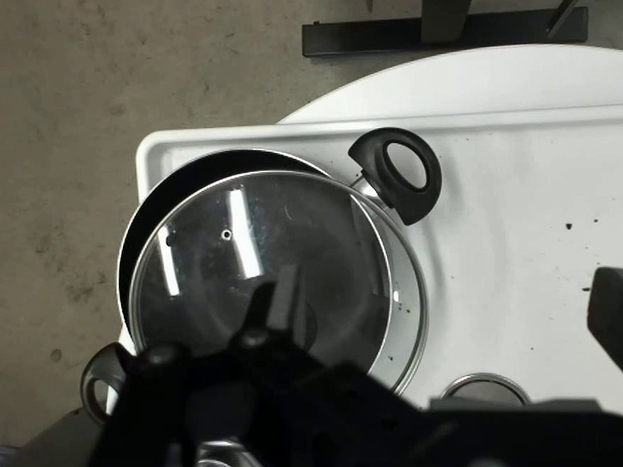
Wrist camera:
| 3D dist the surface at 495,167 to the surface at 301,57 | 87.8 centimeters. |
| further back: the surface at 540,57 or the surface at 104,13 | The surface at 104,13. |
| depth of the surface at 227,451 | 60.0 centimeters. |
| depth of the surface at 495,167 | 49.2 centimeters. |
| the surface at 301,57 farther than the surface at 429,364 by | 71.4 centimeters. |
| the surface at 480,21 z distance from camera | 111.0 centimeters. |
